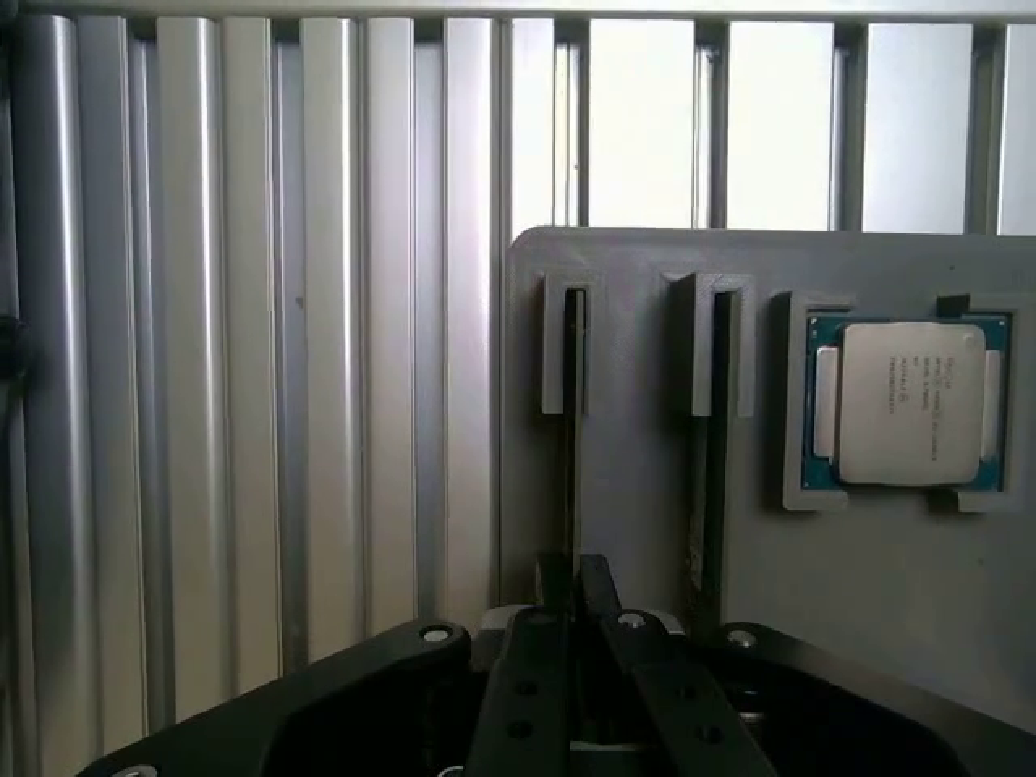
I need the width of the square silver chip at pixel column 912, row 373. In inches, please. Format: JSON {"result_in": 1.4}
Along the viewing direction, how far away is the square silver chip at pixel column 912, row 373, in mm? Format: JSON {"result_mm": 161}
